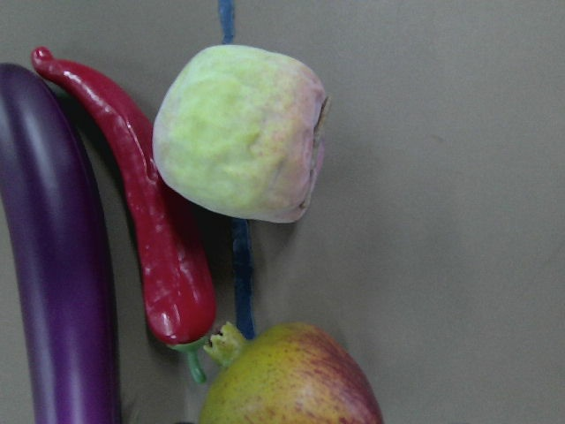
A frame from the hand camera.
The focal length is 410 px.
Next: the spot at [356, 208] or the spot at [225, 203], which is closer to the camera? The spot at [225, 203].
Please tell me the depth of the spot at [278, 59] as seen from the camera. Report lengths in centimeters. 15.3 centimeters.
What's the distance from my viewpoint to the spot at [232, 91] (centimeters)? 14.5 centimeters.
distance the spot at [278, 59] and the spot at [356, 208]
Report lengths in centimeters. 9.3 centimeters.
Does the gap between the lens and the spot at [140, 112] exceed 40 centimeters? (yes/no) No.
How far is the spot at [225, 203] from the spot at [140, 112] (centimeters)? 8.3 centimeters.
